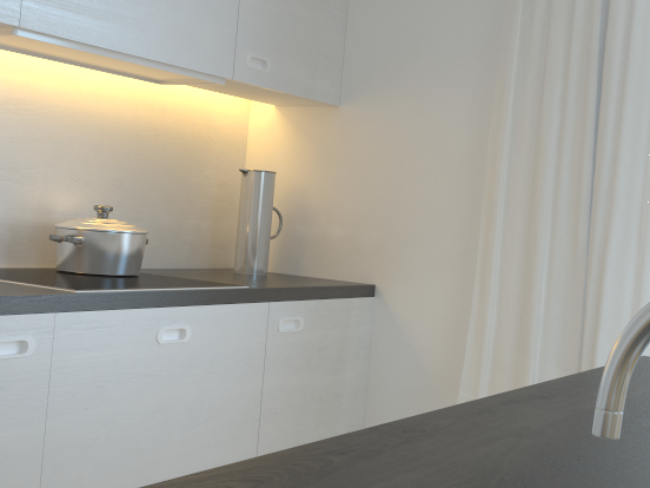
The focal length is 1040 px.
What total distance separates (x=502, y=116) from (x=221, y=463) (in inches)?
52.2

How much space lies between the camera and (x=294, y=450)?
99cm

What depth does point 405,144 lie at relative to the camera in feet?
11.4

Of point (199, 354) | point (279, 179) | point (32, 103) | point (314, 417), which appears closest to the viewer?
point (199, 354)

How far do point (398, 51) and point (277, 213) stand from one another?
2.30 ft

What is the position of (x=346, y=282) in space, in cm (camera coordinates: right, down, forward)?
(7, 13, 353)

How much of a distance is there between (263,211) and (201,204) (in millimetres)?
246

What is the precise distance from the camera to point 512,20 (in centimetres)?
318

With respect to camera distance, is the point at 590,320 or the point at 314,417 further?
the point at 314,417

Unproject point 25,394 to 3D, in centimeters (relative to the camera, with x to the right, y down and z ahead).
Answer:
(-64, 32, 229)

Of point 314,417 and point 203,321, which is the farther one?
point 314,417

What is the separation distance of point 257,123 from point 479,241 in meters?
1.02

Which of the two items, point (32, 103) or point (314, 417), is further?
point (314, 417)

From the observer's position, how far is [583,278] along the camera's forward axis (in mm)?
3030

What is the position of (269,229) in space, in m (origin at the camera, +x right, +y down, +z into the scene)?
(-0.19, -0.05, 3.56)

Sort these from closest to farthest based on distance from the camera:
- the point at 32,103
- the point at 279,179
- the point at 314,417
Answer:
the point at 32,103
the point at 314,417
the point at 279,179

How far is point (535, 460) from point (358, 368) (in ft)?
8.04

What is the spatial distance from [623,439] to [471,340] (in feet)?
6.82

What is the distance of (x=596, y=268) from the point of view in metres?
2.98

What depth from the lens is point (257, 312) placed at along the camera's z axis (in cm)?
297

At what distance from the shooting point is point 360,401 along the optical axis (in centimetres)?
350

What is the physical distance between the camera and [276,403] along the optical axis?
309 cm

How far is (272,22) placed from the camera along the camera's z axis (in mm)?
3243
